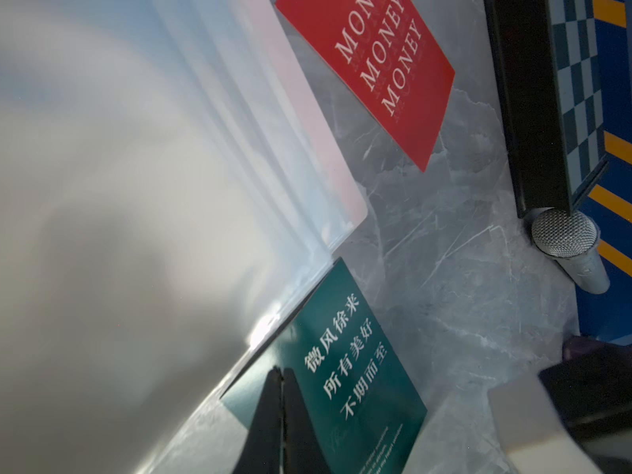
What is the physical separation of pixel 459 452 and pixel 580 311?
0.335m

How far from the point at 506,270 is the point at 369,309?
197mm

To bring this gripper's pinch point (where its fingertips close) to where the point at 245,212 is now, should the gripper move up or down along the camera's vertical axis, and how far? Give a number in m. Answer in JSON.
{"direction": "up", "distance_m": 0.059}

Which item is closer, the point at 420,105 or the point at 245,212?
the point at 245,212

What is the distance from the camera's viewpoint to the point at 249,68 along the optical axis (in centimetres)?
11.9

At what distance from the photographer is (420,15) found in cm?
20.1

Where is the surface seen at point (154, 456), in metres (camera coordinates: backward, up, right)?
(-0.097, -0.080, -0.063)

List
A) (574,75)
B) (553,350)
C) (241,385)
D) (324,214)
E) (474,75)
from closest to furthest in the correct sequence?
(241,385), (324,214), (474,75), (574,75), (553,350)

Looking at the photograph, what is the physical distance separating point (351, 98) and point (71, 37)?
13.2 centimetres

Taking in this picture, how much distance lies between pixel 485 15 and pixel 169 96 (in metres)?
0.302

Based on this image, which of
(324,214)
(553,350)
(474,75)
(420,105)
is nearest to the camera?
(324,214)

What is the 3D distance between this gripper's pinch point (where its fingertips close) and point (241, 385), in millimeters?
37

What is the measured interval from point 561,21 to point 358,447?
0.363 meters

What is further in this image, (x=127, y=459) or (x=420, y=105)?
(x=420, y=105)

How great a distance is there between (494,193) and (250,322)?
261 millimetres

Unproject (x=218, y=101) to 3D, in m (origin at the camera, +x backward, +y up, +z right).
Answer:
(-0.106, 0.053, -0.041)

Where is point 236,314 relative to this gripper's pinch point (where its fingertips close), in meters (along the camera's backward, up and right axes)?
(-0.020, 0.017, -0.023)

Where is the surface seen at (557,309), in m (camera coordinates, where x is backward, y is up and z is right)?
(-0.388, -0.088, 0.309)

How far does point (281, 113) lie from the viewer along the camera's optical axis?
0.129m

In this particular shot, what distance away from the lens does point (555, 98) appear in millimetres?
260

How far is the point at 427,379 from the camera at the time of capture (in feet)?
0.698

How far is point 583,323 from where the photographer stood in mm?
446

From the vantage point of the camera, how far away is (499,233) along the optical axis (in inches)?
11.13

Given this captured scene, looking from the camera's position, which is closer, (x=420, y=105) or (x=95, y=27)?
(x=95, y=27)

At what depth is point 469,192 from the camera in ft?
0.808

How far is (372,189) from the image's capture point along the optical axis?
173 millimetres

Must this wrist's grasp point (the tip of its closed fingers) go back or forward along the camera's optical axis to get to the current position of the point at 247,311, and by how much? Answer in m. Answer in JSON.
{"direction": "forward", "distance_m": 0.023}
